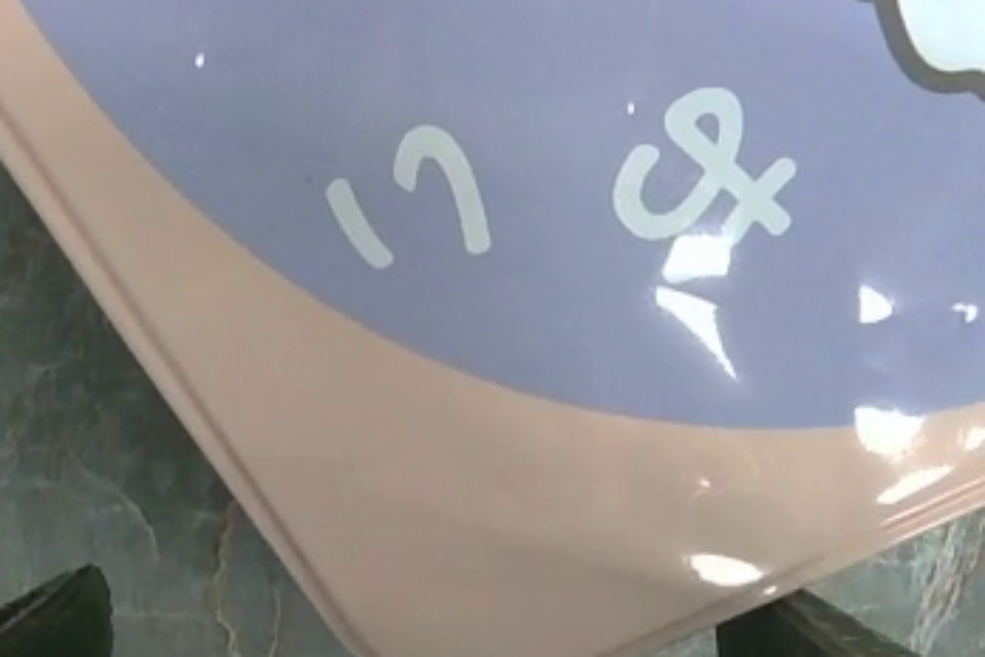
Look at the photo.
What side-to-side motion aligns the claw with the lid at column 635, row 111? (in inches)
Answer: About 0.8 inches to the right.
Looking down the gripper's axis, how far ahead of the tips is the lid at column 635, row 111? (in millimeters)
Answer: 8 millimeters ahead.
